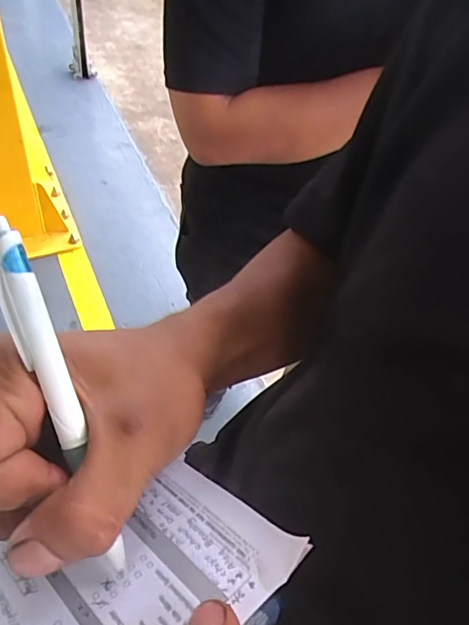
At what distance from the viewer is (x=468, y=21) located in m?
0.241

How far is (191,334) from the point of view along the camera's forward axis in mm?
243

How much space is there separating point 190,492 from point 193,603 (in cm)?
5.4

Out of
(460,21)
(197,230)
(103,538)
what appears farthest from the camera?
(197,230)

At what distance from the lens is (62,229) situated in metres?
1.882

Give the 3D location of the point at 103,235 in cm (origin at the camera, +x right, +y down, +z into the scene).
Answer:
(-50.7, -30.2, 189.7)

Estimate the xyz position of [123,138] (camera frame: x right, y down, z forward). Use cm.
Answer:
(-53.6, -84.2, 237.1)

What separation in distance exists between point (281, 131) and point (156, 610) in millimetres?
580

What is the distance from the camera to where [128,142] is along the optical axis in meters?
2.347

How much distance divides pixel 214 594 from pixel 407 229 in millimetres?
189

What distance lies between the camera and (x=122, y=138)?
7.772 feet

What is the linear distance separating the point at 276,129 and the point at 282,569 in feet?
1.826

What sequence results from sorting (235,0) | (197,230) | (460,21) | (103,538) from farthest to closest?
1. (197,230)
2. (235,0)
3. (460,21)
4. (103,538)

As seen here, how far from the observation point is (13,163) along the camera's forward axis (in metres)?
1.683

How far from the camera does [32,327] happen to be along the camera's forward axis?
172mm

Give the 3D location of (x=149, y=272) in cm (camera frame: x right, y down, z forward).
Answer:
(-31.6, -14.9, 183.0)

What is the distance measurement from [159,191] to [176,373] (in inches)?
78.60

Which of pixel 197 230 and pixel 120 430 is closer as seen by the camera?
pixel 120 430

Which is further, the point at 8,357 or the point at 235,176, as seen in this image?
the point at 235,176

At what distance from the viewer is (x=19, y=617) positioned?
17.7 centimetres

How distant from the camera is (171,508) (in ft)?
0.729
